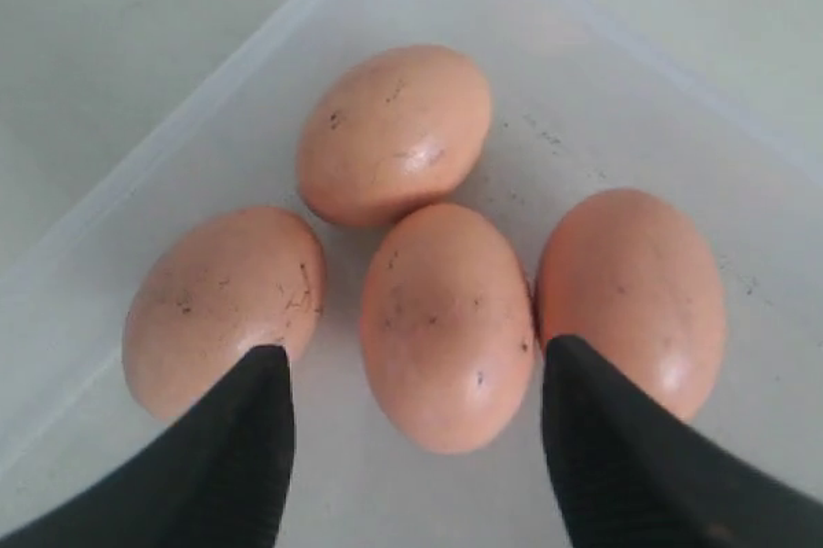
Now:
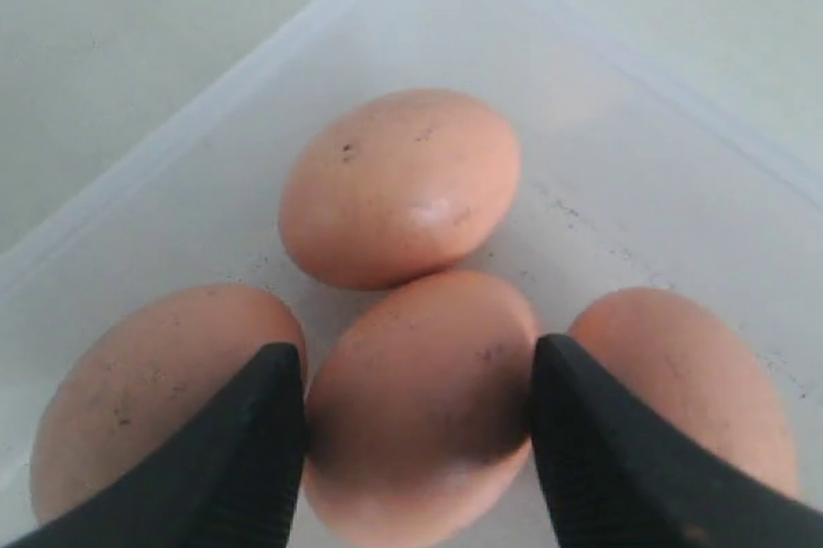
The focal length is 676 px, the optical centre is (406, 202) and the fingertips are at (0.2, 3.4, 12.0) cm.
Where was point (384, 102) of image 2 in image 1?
[365, 68]
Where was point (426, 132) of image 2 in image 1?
[395, 93]
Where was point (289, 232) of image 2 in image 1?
[301, 185]
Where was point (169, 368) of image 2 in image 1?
[216, 270]
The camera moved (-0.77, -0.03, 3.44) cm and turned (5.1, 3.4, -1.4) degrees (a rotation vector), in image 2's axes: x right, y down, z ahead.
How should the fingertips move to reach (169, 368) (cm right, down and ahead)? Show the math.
Same point in image 1: (216, 270)
Lens distortion: small
Corrected for the turn = (216, 270) rotated by (-5.1, -3.4, 1.4) degrees = (167, 328)
Shift in y = 328 - 368 = -40 px
Pixels from centre = 328 - 202 = 126 px
Depth = (focal length * move down - pixels from centre * move ahead) / shift = (676 * (-0.03) - 126 * 3.44) / (-40) = (-20.28 - 433.44) / (-40) = -453.72 / (-40) = 11.3 cm
Right of the camera = (x - centre x) * depth / focal length = (169 - 406) * 11.3 / 676 = -4.0 cm
Down from the camera = (y - centre y) * depth / focal length = (368 - 202) * 11.3 / 676 = 2.8 cm
Offset = (right, down, depth) - fingertips = (-4.0, 2.8, 11.3) - (0.2, 3.4, 12.0) = (-4.2, -0.6, -0.7) cm
If I closed now, would that point be between the fingertips? maybe
